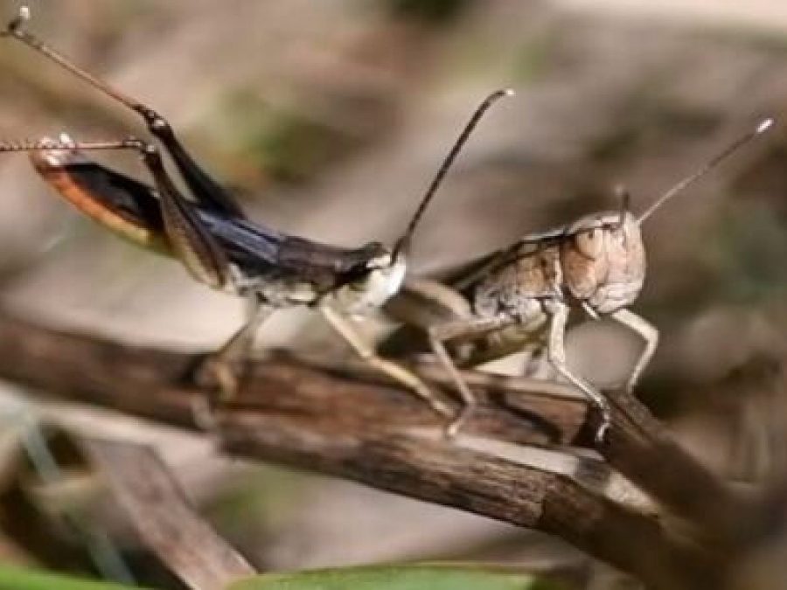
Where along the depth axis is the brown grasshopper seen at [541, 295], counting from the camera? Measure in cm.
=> 12.2 centimeters
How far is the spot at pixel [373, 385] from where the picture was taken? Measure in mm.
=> 126 millimeters
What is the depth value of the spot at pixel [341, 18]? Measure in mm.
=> 167 millimeters
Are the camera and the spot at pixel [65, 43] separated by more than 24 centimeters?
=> no
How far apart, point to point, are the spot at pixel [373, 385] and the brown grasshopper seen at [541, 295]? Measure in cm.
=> 1.0 centimeters
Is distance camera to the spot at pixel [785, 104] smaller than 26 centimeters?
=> yes
